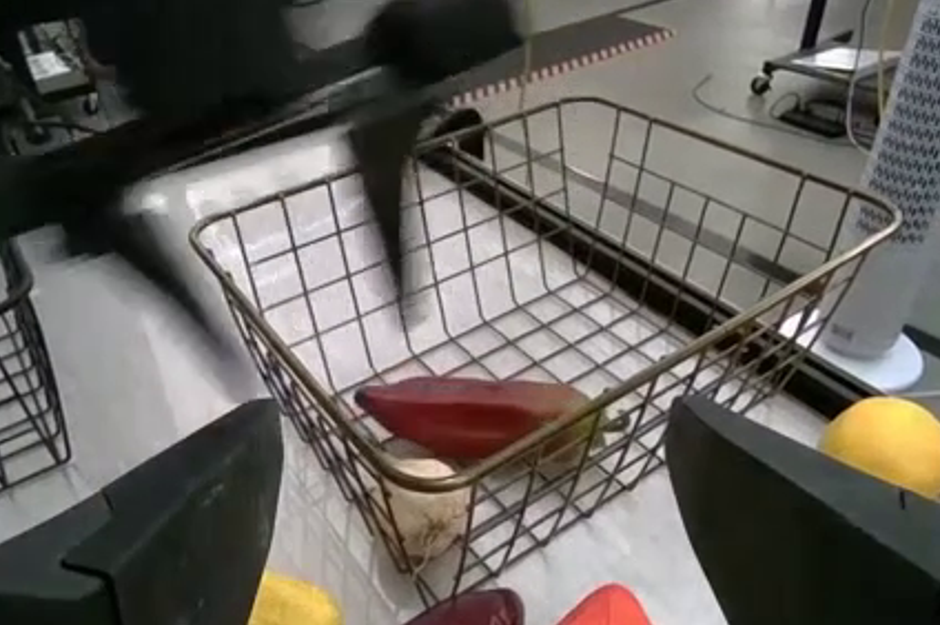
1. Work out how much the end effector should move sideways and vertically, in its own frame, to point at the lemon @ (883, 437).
209 mm to the right; 116 mm down
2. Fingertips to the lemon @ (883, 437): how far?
308 mm
